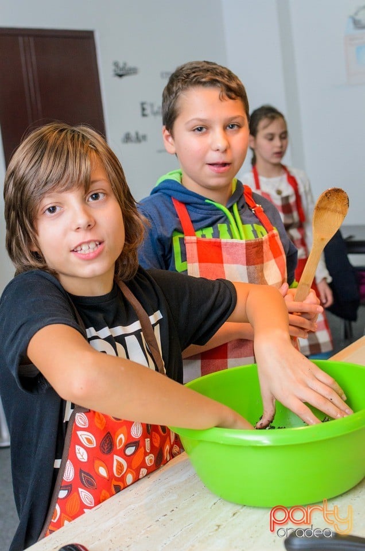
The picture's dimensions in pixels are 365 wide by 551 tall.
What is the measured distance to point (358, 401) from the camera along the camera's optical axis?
84cm

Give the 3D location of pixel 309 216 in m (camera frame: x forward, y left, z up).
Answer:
(2.53, -0.51, 0.24)

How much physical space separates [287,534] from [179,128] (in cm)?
83

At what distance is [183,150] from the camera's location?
4.07 feet

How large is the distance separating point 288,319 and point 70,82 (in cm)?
301

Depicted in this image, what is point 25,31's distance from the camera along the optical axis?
3484mm

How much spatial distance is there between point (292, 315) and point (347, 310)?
5.98 ft

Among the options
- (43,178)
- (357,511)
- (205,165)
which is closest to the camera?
(357,511)

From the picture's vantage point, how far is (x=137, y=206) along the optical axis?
116 cm

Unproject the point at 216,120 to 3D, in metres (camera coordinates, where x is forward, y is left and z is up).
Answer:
(1.21, -0.07, 0.30)

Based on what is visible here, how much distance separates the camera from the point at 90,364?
0.66 m

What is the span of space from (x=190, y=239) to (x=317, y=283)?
55.3 inches

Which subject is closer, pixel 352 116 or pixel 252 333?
pixel 252 333

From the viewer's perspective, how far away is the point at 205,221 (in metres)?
1.26

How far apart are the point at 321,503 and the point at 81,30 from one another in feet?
11.7

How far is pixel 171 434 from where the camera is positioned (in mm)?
917

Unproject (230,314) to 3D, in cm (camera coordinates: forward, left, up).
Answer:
(104, -8, -7)

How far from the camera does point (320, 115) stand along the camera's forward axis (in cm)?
424

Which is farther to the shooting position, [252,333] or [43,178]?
[252,333]

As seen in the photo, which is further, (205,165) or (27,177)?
(205,165)

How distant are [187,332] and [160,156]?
10.5 feet

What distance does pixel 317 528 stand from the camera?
2.13 feet

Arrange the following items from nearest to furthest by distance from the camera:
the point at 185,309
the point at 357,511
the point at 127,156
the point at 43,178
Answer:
the point at 357,511, the point at 43,178, the point at 185,309, the point at 127,156
